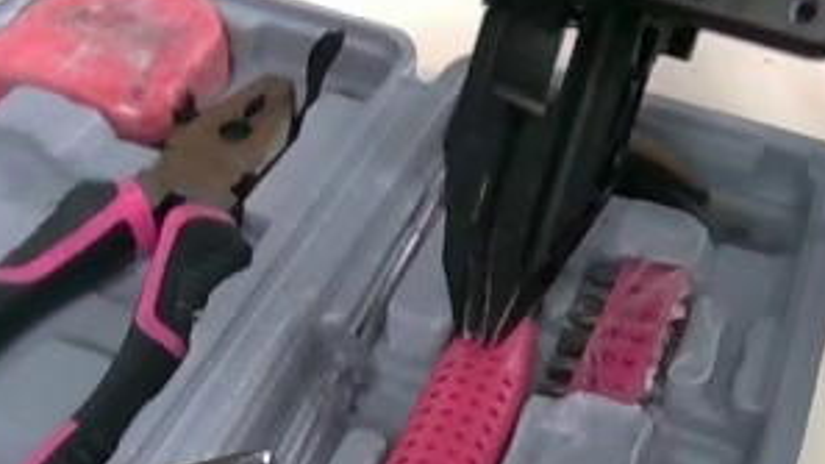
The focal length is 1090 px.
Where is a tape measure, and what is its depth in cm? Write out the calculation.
Pixel: (101, 48)
Edge pixels: (3, 27), (228, 78)
Apparent size = sqrt((228 - 3)^2 + (78 - 27)^2) = 231 px
Real size: about 6.2 cm
Distance = focal length * real size / apparent size = 1090 * 6.2 / 231 = 29.3 cm
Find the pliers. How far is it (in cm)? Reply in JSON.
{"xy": [168, 343], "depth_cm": 23.9}
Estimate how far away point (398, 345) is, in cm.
25.2
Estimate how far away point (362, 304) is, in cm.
25.5
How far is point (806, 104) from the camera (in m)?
0.345
